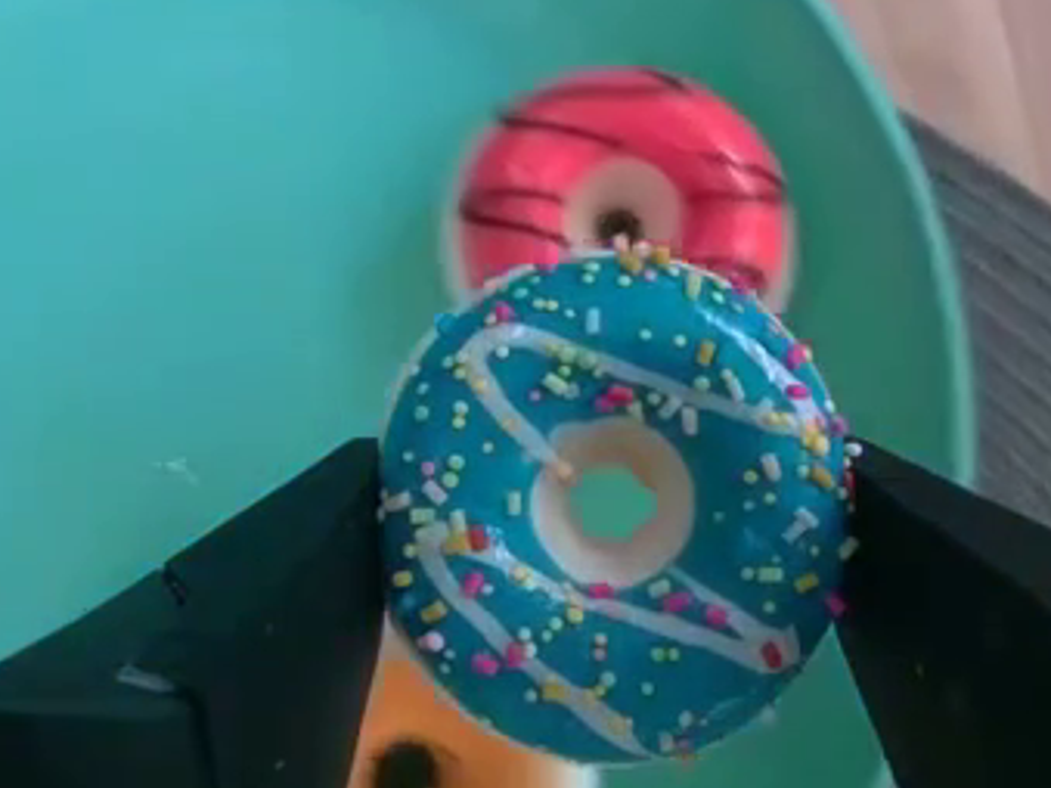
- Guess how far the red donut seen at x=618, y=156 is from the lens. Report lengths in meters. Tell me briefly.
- Approximately 0.140 metres.
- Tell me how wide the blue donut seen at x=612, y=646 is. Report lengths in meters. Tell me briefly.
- Maybe 0.042 metres.
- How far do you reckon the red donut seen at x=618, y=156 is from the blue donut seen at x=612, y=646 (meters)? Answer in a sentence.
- My estimate is 0.072 metres.
